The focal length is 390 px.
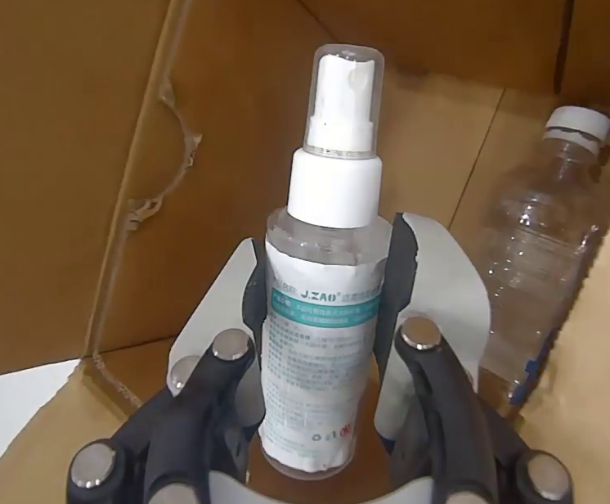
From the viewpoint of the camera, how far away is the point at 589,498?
85 mm

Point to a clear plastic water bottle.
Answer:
[541, 243]

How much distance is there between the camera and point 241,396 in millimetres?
84

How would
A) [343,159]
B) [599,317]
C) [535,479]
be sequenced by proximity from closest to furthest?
[535,479] → [599,317] → [343,159]

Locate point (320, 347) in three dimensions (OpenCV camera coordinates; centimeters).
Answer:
(0.4, 2.9, 11.9)

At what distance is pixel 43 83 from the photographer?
0.15 m

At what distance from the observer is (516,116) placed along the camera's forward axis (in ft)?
0.77

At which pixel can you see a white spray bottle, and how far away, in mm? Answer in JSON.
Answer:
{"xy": [320, 317], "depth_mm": 115}

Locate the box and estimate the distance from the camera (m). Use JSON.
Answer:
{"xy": [27, 79], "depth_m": 0.146}

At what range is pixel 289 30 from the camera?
229 mm

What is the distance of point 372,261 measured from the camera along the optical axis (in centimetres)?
11.2

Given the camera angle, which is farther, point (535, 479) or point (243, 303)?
point (243, 303)

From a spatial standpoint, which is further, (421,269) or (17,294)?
(17,294)

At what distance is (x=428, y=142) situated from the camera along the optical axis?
0.27 m

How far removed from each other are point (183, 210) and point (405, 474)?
188mm

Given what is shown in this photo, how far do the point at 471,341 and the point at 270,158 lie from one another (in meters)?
0.21

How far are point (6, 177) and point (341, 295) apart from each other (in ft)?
0.45

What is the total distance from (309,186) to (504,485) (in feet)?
0.27

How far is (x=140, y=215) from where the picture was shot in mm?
206

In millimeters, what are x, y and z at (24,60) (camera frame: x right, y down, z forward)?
(-103, -70, 143)
